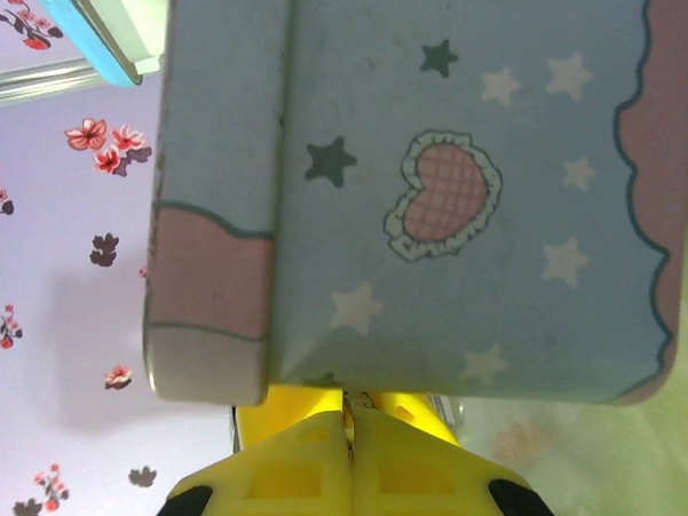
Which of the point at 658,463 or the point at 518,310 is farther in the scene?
the point at 658,463

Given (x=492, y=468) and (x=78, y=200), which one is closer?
(x=492, y=468)

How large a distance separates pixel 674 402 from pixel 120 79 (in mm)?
332

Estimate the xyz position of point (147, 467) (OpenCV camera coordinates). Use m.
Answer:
(-0.314, 0.334, 0.702)

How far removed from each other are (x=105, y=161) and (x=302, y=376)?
813 mm

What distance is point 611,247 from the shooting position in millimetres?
61

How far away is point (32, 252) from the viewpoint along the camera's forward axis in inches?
28.55

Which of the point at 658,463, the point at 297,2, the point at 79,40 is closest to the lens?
the point at 297,2

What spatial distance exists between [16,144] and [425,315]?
2.965 ft

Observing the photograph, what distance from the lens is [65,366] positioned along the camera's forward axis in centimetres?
71.0

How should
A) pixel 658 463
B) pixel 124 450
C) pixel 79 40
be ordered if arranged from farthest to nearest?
1. pixel 124 450
2. pixel 79 40
3. pixel 658 463

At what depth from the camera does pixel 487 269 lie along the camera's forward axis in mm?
60

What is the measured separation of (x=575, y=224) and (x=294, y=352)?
4.2 centimetres

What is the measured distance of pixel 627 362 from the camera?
6.2 cm

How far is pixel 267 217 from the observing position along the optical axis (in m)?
0.06

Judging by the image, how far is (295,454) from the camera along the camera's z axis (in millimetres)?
72

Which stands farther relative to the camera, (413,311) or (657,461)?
(657,461)

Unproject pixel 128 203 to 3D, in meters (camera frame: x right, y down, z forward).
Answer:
(-0.362, -0.092, 0.745)

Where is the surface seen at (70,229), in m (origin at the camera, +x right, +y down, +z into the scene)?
(-0.455, -0.048, 0.733)

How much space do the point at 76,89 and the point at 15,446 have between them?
59.3cm

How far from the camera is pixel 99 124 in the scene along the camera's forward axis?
0.75m

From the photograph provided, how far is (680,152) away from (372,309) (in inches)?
1.86

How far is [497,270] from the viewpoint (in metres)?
0.06
